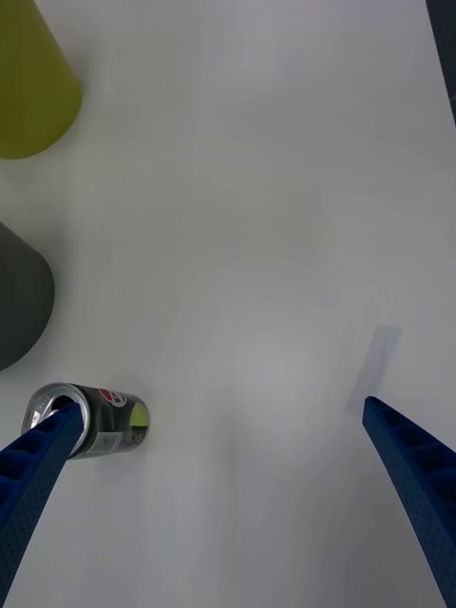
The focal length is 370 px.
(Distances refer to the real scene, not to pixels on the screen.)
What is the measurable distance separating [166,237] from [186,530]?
276 mm

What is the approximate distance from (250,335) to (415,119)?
27.8 cm

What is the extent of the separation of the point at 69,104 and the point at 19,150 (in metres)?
0.086

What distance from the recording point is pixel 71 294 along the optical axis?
40.1 centimetres

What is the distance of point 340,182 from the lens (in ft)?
1.221

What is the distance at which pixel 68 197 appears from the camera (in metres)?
0.443

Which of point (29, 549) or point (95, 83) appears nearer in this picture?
point (29, 549)

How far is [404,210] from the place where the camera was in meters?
0.350

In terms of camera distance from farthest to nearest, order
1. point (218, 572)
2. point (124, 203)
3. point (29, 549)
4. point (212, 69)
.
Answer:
point (212, 69) > point (124, 203) > point (29, 549) > point (218, 572)

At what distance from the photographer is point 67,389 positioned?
25.9 centimetres

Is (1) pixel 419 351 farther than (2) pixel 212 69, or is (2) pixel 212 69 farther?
(2) pixel 212 69

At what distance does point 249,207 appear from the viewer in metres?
0.386

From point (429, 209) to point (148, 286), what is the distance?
0.281m

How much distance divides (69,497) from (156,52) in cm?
52.9

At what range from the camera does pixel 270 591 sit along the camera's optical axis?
286 millimetres

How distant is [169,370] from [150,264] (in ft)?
0.373

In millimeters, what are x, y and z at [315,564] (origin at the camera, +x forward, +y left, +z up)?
(285, -69, -200)

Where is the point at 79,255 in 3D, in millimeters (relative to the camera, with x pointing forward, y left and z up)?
(415, 164, 57)

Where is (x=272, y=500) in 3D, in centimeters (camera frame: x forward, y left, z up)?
(30.4, -3.7, -15.9)

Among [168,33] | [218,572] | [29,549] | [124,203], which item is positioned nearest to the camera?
[218,572]

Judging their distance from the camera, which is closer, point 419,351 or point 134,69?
point 419,351

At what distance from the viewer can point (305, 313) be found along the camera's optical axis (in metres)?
0.341

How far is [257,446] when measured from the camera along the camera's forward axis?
0.317m
